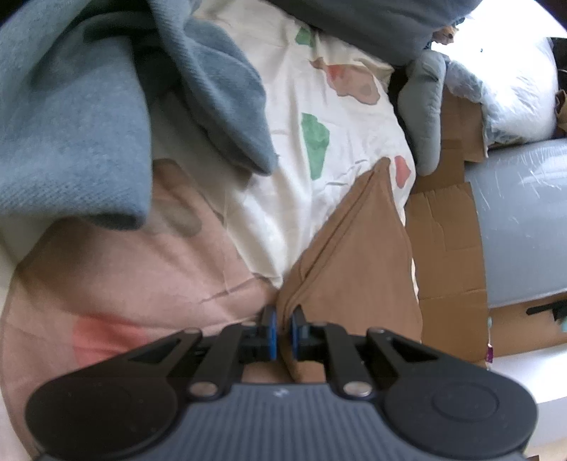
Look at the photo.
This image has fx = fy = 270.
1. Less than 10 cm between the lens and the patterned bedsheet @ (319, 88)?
No
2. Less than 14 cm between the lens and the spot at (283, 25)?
No
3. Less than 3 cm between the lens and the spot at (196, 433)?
No
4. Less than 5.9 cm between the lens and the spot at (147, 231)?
No
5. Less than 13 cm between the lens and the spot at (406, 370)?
Yes
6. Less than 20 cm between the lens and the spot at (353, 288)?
No
